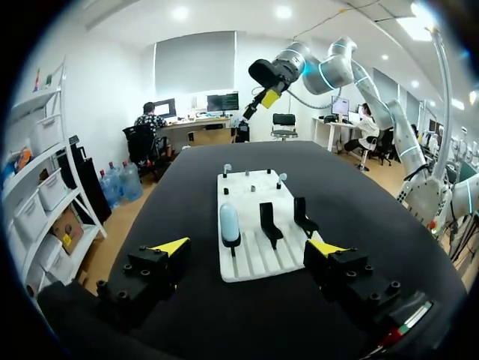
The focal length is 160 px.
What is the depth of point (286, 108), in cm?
269.1
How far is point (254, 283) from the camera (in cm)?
17.1
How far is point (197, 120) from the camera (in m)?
2.107
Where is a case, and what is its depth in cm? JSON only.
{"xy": [230, 222], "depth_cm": 19.7}
